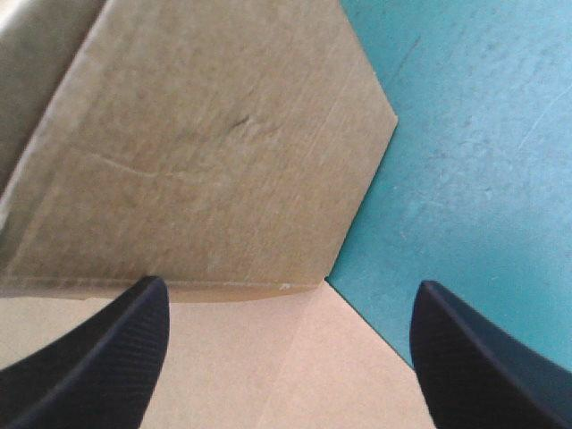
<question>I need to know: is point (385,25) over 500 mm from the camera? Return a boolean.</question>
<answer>false</answer>
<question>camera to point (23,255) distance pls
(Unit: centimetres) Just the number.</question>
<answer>9.0</answer>
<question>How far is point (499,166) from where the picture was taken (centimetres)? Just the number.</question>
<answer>21.5</answer>
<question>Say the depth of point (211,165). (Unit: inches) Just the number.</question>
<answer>4.9</answer>
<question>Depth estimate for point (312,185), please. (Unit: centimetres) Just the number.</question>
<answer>18.0</answer>
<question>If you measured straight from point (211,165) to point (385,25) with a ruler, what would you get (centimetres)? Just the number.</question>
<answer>16.3</answer>
